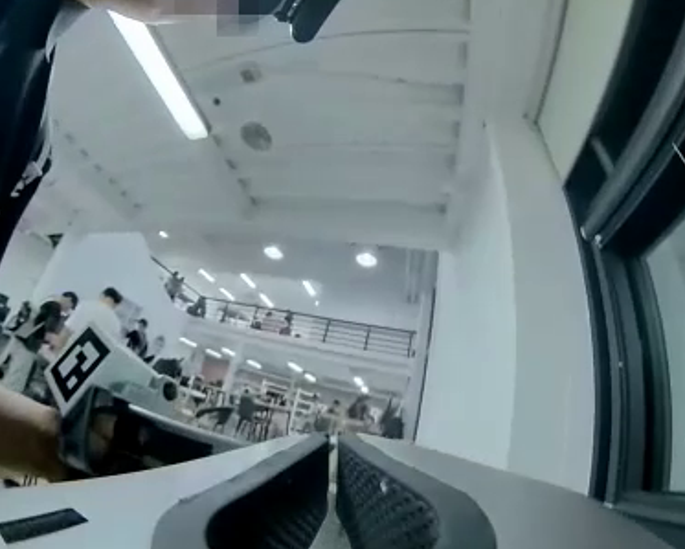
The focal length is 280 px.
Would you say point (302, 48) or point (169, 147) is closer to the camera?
point (302, 48)

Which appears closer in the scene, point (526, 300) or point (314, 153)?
point (526, 300)

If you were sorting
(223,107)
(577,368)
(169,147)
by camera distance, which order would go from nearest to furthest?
(577,368) < (223,107) < (169,147)

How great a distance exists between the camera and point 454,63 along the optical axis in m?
1.299

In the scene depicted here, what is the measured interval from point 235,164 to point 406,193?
1514mm

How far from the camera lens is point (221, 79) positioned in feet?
5.258

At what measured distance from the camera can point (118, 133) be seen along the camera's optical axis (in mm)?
2052

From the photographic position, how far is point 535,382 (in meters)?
0.604

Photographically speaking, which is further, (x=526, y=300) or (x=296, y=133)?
(x=296, y=133)

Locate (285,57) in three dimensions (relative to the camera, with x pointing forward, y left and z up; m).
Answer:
(1.446, 0.327, 1.319)

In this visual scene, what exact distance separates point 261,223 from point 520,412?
261.4 centimetres

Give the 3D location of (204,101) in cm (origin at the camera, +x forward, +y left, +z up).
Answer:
(176.1, 99.6, 129.8)

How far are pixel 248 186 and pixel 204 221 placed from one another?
0.770 m

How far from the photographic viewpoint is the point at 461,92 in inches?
56.67

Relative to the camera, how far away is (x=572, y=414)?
0.542 metres

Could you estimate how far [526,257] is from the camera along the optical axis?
0.790m

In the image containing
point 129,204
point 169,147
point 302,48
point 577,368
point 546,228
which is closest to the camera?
point 577,368

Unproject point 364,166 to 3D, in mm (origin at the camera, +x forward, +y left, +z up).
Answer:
(2117, -175, 850)

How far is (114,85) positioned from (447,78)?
2432 millimetres

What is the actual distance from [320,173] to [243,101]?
825mm

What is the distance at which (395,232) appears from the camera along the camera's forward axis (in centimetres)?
233.8

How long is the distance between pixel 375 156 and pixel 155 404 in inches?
83.43

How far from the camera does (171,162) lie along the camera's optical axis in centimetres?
236.3
